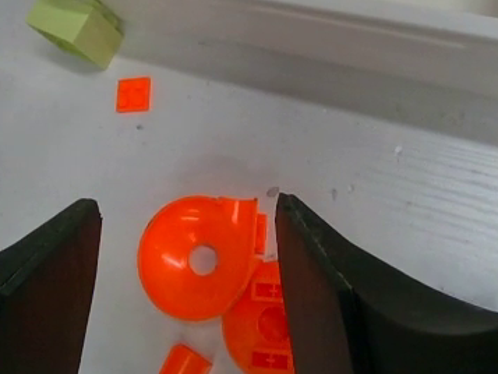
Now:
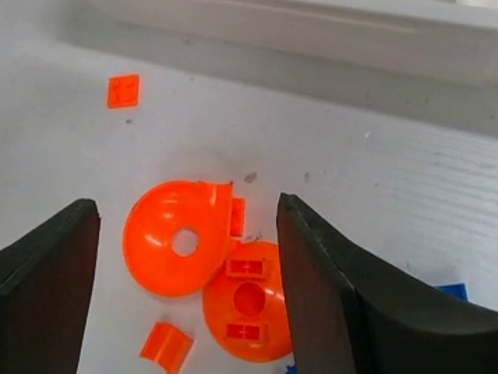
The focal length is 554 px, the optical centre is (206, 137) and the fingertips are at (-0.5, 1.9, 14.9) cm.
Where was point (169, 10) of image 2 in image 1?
[185, 13]
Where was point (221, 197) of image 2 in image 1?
[243, 214]
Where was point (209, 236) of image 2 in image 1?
[231, 255]
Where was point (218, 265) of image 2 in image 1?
[241, 288]
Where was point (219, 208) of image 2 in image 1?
[242, 225]
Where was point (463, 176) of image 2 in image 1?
out of view
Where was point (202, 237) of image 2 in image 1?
[223, 257]
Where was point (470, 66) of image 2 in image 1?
out of view
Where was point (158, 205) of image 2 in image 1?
[176, 222]
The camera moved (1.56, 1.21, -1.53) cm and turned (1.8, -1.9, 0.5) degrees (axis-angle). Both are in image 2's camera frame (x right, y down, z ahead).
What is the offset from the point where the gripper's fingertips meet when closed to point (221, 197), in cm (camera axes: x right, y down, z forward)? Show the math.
Same point in image 1: (243, 214)
Lens distortion: small
Without the rotation = (243, 214) rotated by (-1.8, 1.9, -0.5) degrees = (262, 232)
Disparity in x = 262 - 221 = 41 px
Pixels from centre = 262 - 206 = 56 px
Depth = (focal length * move right - pixels from centre * move ahead) / disparity = (554 * 1.56 - 56 * (-1.53)) / 41 = (864.24 - (-85.68)) / 41 = 949.92 / 41 = 23.2 cm
Right of the camera = (x - centre x) * depth / focal length = (221 - 206) * 23.2 / 554 = 0.6 cm
Down from the camera = (y - centre y) * depth / focal length = (197 - 137) * 23.2 / 554 = 2.5 cm
Offset = (right, down, depth) - fingertips = (0.6, 2.5, 23.2) - (-0.5, 1.9, 14.9) = (1.1, 0.6, 8.3) cm
Would closing now pinch that exact spot? no
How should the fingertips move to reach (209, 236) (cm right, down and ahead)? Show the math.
Same point in image 1: (231, 255)
Lens distortion: small
Without the rotation = (231, 255) rotated by (-1.8, 1.9, -0.5) degrees = (251, 273)
Disparity in x = 251 - 209 = 42 px
Pixels from centre = 251 - 206 = 45 px
Depth = (focal length * move right - pixels from centre * move ahead) / disparity = (554 * 1.56 - 45 * (-1.53)) / 42 = (864.24 - (-68.85)) / 42 = 933.09 / 42 = 22.2 cm
Right of the camera = (x - centre x) * depth / focal length = (209 - 206) * 22.2 / 554 = 0.1 cm
Down from the camera = (y - centre y) * depth / focal length = (236 - 137) * 22.2 / 554 = 4.0 cm
Offset = (right, down, depth) - fingertips = (0.1, 4.0, 22.2) - (-0.5, 1.9, 14.9) = (0.6, 2.1, 7.3) cm
Would closing now pinch that exact spot? no
